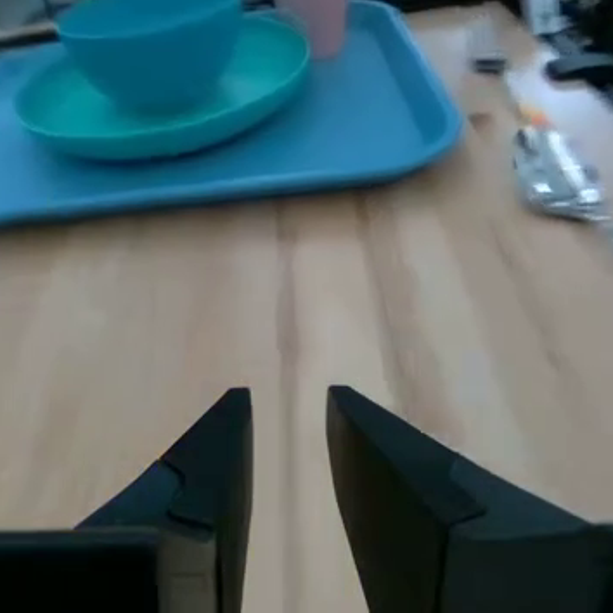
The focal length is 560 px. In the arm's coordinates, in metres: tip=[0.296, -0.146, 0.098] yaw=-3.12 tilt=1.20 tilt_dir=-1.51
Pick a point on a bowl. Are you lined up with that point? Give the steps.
Bowl: pixel (149, 44)
Going straight down, the gripper lands: below the image
Offset right in the image ≈ -0.071 m
Offset up in the image ≈ 0.344 m
Image right, in the arm's axes = (cos(yaw), sin(yaw)) = (cos(-3.12), sin(-3.12)) = (-1.000, -0.022)
Image up, in the arm's axes = (-sin(yaw), cos(yaw)) = (0.022, -1.000)
Move = offset right × image right + offset up × image up = -0.071 × (-1.000, -0.022) + 0.344 × (0.022, -1.000) = (0.079, -0.342) m
Goal = tip + move = (0.296, -0.146) + (0.079, -0.342) = (0.375, -0.488) m
Length of the move = √(0.079² + (-0.342)²) = 0.351 m
Lined up (within 0.02 m)? 0.351 ≥ 0.02, so no
